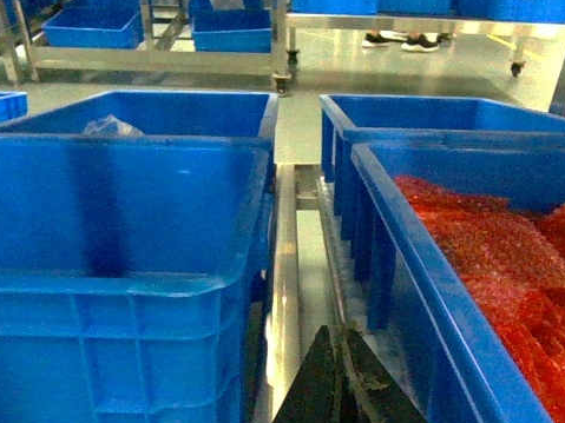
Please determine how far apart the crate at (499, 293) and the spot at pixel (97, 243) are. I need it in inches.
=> 17.3 inches
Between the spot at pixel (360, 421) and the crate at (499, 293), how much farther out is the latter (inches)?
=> 10.8 inches
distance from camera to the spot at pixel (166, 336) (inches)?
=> 9.3 inches
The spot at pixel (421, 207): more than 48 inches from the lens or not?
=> no
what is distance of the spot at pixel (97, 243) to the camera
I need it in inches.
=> 22.2 inches
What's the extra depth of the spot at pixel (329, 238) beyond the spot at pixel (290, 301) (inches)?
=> 8.3 inches
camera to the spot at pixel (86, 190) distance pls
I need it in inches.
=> 21.3 inches
